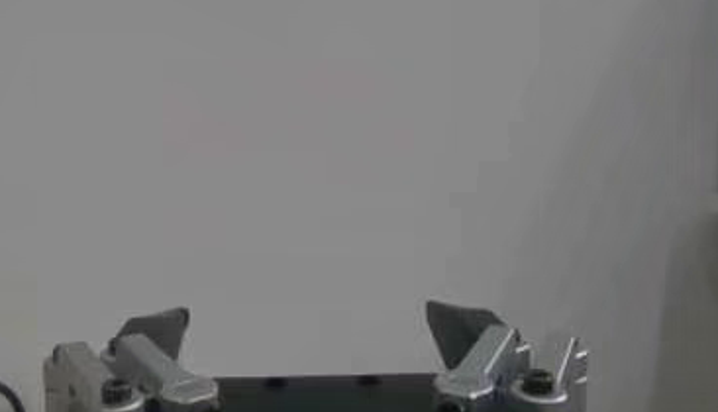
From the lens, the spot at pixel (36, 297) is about 52 centimetres away.
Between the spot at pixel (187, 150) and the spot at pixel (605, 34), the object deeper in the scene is the spot at pixel (605, 34).
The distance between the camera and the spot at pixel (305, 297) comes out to 58 centimetres.
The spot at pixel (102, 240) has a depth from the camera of 53 centimetres.
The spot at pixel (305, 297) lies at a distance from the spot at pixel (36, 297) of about 23 centimetres.
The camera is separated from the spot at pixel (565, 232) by 64 centimetres.
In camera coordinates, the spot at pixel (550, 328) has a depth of 64 centimetres.
